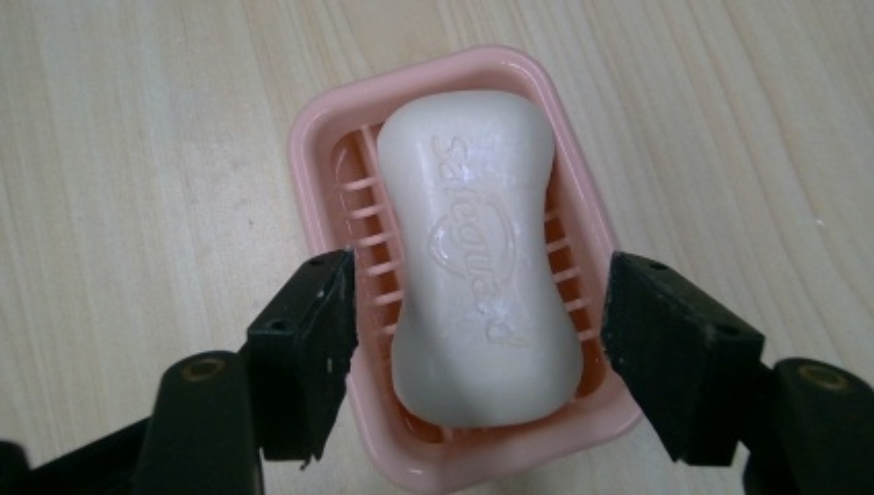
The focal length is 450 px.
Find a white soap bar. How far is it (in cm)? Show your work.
Location: (487, 355)
Edge pixels: (469, 91), (490, 426)
Span in pixels = sqrt((490 - 469)**2 + (426 - 91)**2) = 336 px
Physical span ~ 8.9 cm
Distance = focal length * physical span / span in pixels = 450 * 8.9 / 336 = 11.9 cm
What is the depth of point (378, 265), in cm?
14.5
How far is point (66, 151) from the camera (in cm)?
16.8
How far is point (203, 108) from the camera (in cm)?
17.0
